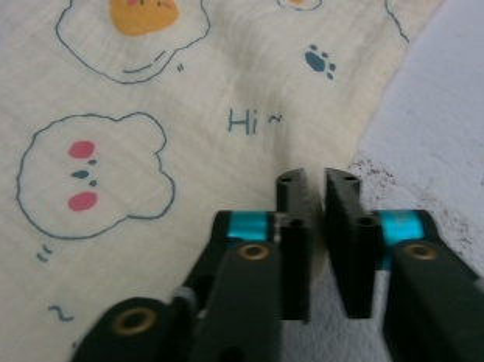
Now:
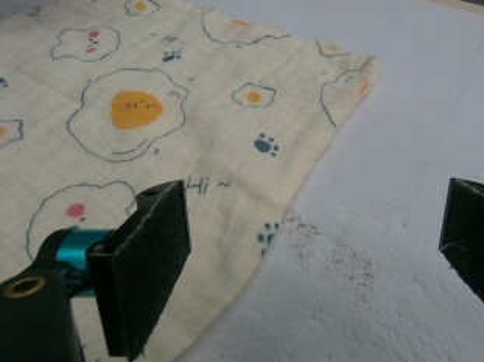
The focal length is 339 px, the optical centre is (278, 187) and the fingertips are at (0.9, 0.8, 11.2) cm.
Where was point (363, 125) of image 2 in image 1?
[443, 39]
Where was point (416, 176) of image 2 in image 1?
out of view
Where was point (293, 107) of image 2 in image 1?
[348, 13]
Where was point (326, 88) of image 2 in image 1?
out of view
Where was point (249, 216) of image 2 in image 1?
[309, 161]
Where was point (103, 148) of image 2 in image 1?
[110, 64]
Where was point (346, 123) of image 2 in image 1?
[420, 36]
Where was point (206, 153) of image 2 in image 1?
[245, 71]
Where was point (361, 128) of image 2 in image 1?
[441, 43]
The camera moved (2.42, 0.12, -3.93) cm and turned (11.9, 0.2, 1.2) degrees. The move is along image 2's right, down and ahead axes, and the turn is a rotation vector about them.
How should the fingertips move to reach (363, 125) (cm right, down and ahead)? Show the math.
Match in image 1: (443, 39)
Lens distortion: small
With the camera's turn undone = (443, 39) rotated by (-11.9, -0.2, -1.2) degrees = (429, 114)
Parallax in x = 429 - 363 = 66 px
Pixels from centre = 429 - 278 = 151 px
Depth = (focal length * move right - pixels from centre * move ahead) / parallax = (339 * 2.42 - 151 * (-3.93)) / 66 = (820.38 - (-593.43)) / 66 = 1413.81 / 66 = 21.4 cm
Right of the camera = (x - centre x) * depth / focal length = (363 - 278) * 21.4 / 339 = 5.4 cm
Down from the camera = (y - centre y) * depth / focal length = (125 - 187) * 21.4 / 339 = -3.9 cm
From the fingertips = (right, down, depth) - fingertips = (5.4, -3.9, 21.4) - (0.9, 0.8, 11.2) = (4.5, -4.7, 10.2) cm
Between the fingers? no
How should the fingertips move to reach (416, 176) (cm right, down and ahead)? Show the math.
Match in image 1: out of view, so can't triangulate
Estimated depth ≈ 18.3 cm
Right of the camera = (x - centre x) * depth / focal length = (416 - 278) * 18.3 / 339 = 7.4 cm
Down from the camera = (y - centre y) * depth / focal length = (176 - 187) * 18.3 / 339 = -0.6 cm
From the fingertips = (right, down, depth) - fingertips = (7.4, -0.6, 18.3) - (0.9, 0.8, 11.2) = (6.5, -1.4, 7.1) cm
Between the fingers? no
